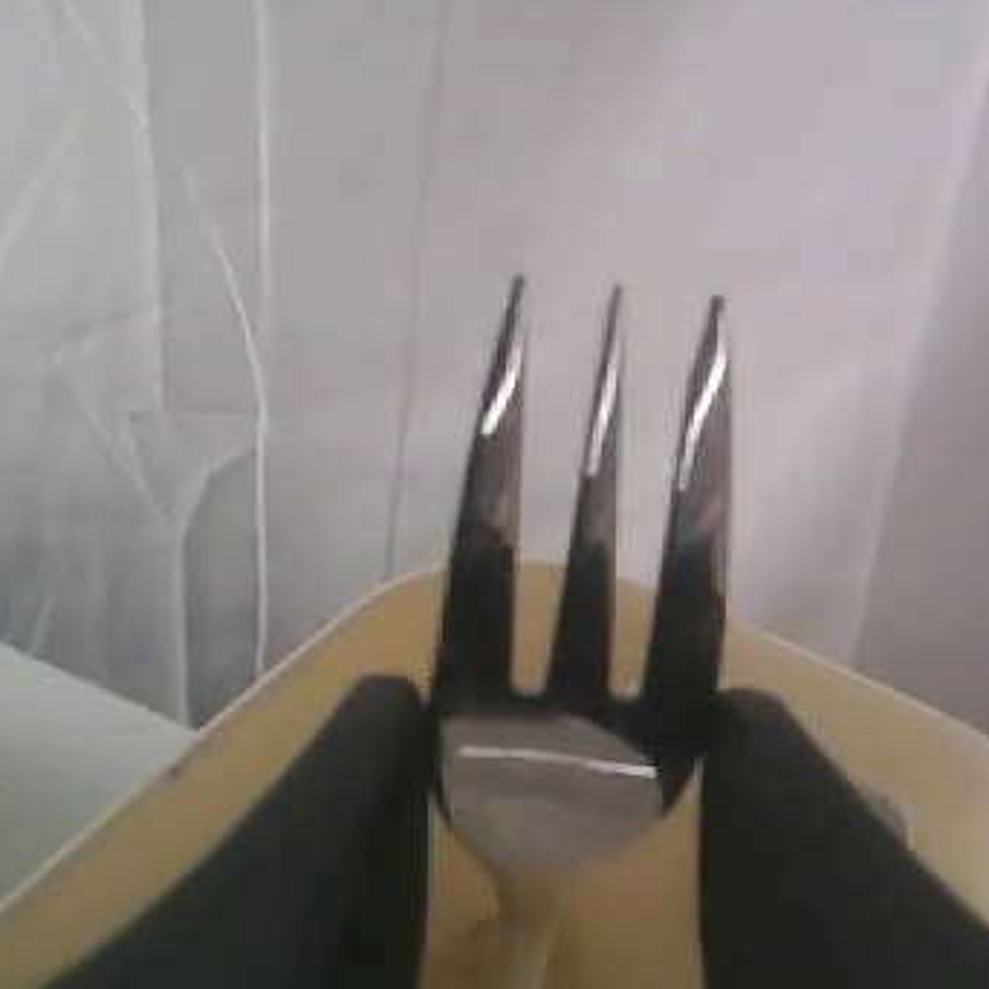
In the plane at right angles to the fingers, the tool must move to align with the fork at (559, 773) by 0.000 m to the left and 0.005 m up.
